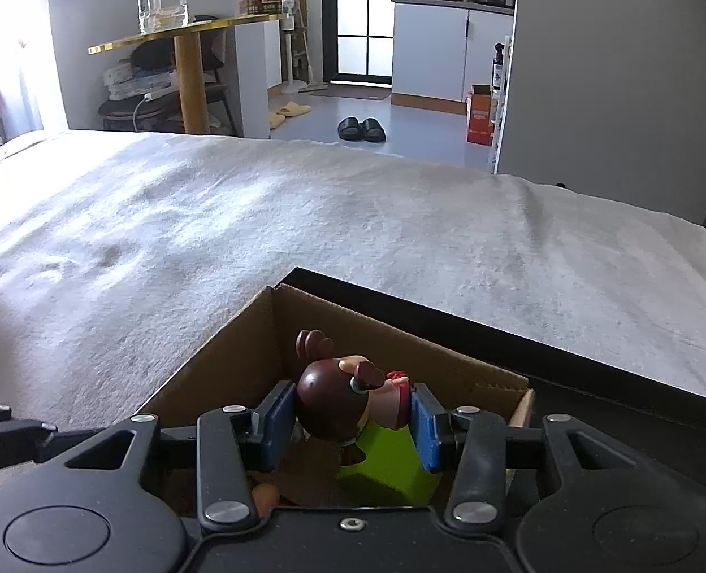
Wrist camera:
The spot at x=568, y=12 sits 42.3 inches from the camera.
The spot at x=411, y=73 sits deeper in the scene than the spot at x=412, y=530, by 98.2 inches.
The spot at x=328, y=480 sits 9.3 inches from the camera.
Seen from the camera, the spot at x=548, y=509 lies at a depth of 2.1 inches.
